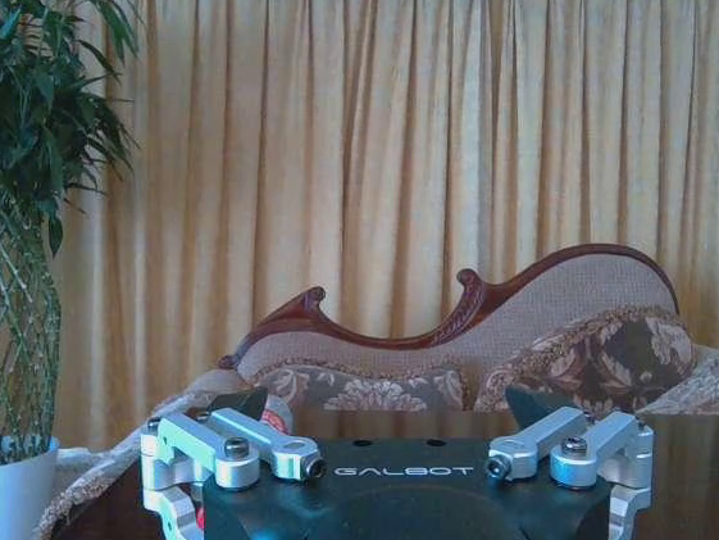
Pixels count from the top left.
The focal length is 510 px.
- Of the spot at pixel (149, 41) and the spot at pixel (244, 375), which one is farther from the camera? Reply in plain English.
- The spot at pixel (149, 41) is more distant.
- Next, the distance between the spot at pixel (173, 58) and the spot at pixel (149, 41). Report lengths in feet. Reply in plain English.
- 0.4 ft
- Depth reading at the spot at pixel (652, 68)? Report lengths in feet. Reply in plain English.
- Estimated at 7.9 ft.
- What's the camera depth reading for the spot at pixel (69, 239)? Report lengths in feet. Reply in plain English.
- The depth is 7.6 ft.
- Depth to the spot at pixel (173, 58), please. Report lengths in feet. Reply in plain English.
- Close to 7.6 ft.
- Which is further into the scene, the spot at pixel (515, 309) or the spot at pixel (658, 72)? Reply in plain English.
- The spot at pixel (658, 72) is the farther one.
